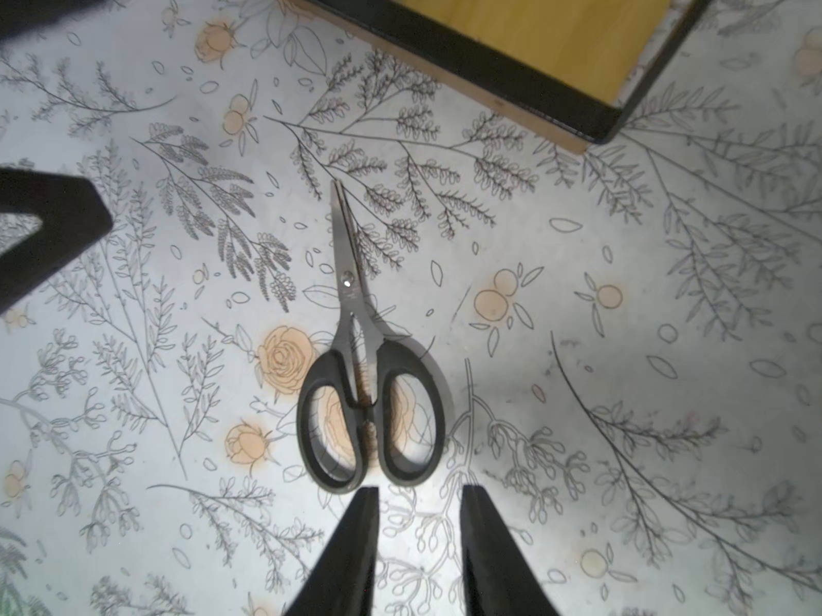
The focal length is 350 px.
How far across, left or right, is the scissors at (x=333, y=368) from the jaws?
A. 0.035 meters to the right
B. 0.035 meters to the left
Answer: B.
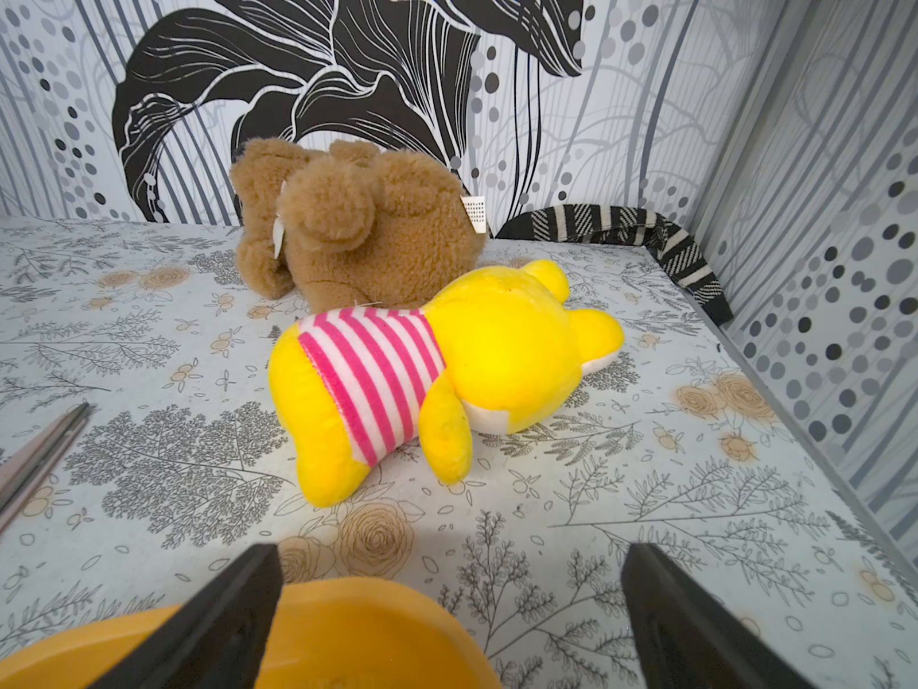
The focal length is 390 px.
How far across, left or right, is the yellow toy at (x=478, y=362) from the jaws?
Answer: 0.012 meters to the right
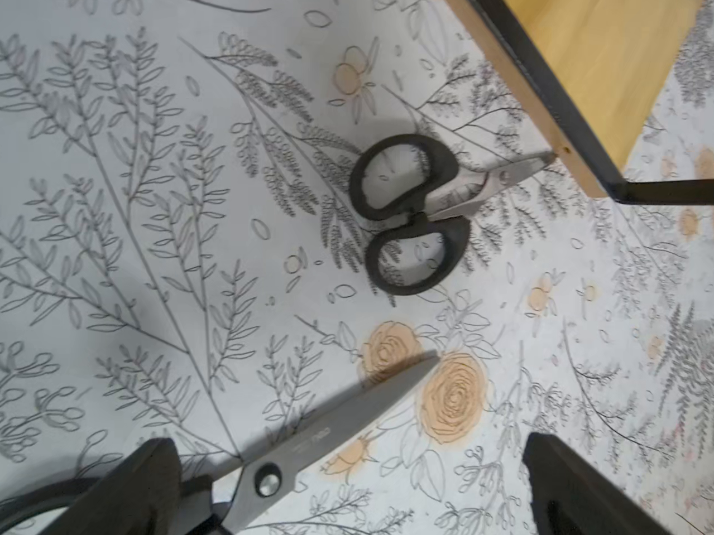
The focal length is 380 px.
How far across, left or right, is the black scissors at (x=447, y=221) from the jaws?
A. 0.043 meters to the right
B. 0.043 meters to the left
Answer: A.
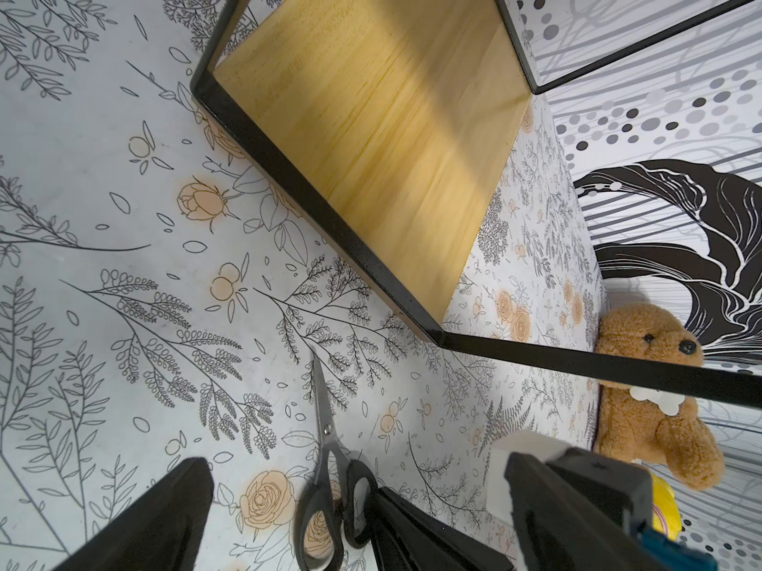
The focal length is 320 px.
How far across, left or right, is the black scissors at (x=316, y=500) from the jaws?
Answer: 0.020 meters to the left
